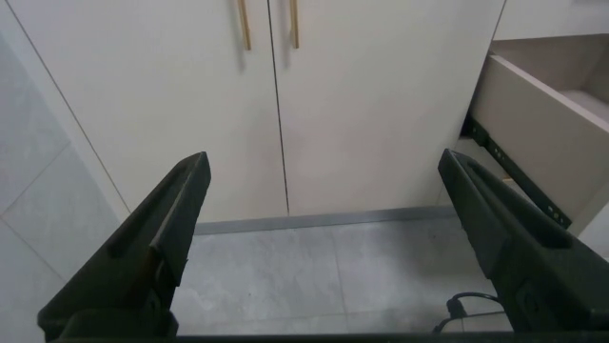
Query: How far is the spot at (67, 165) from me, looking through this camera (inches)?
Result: 24.0 inches
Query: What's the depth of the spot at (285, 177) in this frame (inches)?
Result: 30.1 inches
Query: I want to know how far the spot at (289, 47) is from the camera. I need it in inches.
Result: 21.8 inches
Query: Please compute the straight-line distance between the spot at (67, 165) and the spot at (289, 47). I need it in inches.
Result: 19.5 inches
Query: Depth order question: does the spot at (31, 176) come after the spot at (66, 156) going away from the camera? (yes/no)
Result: no
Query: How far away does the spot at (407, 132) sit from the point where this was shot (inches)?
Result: 27.7 inches
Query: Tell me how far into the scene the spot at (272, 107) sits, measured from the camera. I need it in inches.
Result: 24.8 inches
